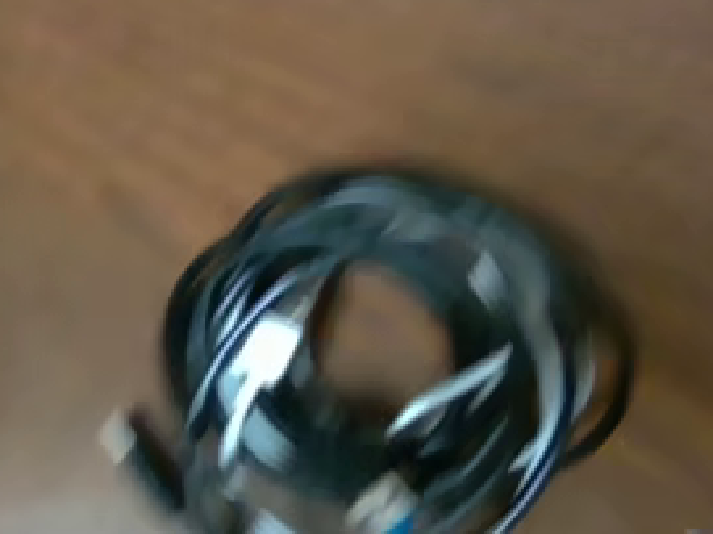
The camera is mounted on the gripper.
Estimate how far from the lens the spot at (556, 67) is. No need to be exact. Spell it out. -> twenty-nine centimetres
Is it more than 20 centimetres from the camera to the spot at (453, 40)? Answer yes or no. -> yes
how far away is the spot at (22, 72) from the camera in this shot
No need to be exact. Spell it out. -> thirty centimetres
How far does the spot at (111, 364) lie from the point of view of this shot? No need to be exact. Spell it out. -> twenty-seven centimetres
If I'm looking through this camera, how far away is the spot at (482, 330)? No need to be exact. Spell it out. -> twenty-four centimetres
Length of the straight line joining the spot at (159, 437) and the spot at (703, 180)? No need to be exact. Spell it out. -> eighteen centimetres
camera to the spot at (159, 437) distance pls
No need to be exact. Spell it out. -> twenty-six centimetres
